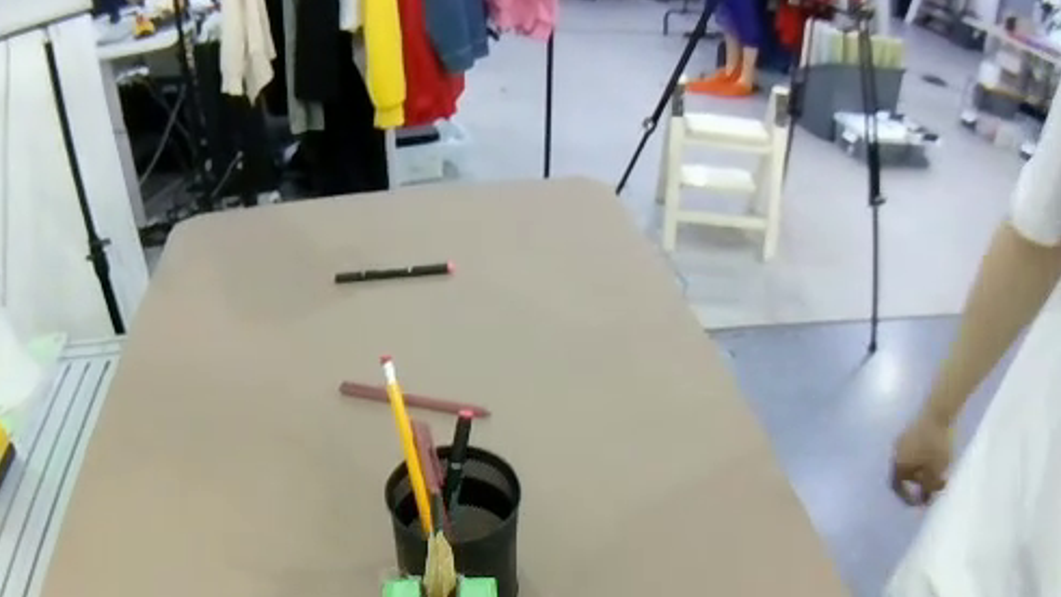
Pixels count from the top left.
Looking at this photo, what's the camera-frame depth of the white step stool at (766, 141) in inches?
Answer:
105 inches.
